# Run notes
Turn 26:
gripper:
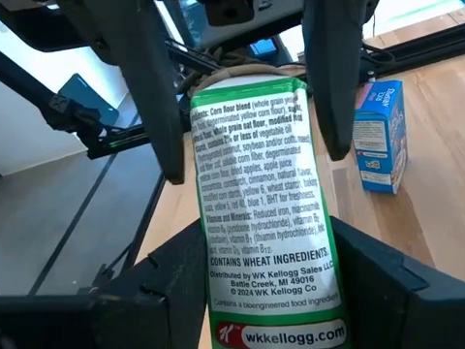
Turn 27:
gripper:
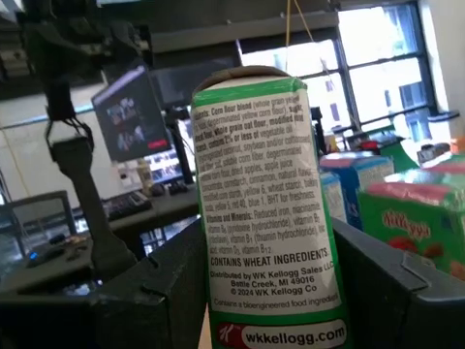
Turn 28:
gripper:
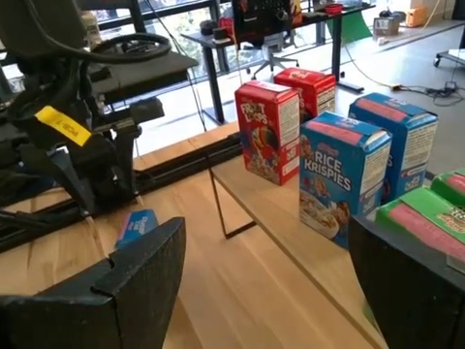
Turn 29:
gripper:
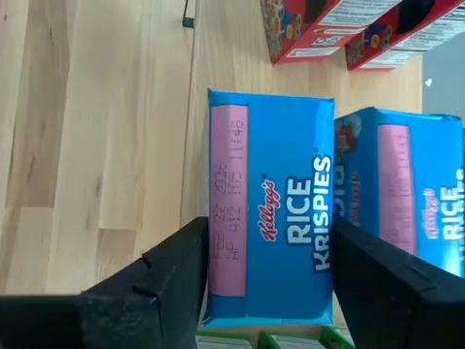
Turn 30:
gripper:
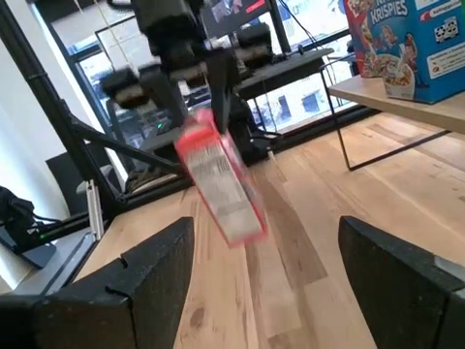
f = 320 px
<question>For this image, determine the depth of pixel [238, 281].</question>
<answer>0.386 meters</answer>
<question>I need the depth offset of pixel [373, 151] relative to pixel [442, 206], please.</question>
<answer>0.203 meters</answer>
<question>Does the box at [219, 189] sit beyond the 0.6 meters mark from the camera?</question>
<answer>no</answer>
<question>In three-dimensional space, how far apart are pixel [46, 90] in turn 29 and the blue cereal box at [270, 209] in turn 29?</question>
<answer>0.329 meters</answer>
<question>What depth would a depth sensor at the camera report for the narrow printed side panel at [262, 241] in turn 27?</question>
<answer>0.081 meters</answer>
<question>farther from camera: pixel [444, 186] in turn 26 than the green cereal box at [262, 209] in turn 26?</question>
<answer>yes</answer>
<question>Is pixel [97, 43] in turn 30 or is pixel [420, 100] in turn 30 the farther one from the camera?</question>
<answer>pixel [97, 43] in turn 30</answer>
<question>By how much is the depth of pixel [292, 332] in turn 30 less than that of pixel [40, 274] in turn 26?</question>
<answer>1.776 meters</answer>
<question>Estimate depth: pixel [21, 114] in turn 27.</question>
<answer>3.072 meters</answer>
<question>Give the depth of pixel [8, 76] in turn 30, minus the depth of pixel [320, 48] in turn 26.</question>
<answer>3.101 meters</answer>
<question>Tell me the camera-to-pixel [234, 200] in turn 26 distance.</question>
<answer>0.084 meters</answer>
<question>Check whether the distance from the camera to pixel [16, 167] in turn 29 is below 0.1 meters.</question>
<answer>no</answer>
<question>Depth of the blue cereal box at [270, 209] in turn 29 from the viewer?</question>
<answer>0.092 meters</answer>
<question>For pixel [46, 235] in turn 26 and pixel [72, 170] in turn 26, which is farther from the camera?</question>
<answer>pixel [72, 170] in turn 26</answer>
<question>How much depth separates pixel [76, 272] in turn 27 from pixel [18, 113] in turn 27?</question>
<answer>2.077 meters</answer>
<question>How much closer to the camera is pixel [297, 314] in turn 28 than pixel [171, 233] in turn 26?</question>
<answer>0.088 meters</answer>
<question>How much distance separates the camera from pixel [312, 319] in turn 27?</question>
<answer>0.077 meters</answer>
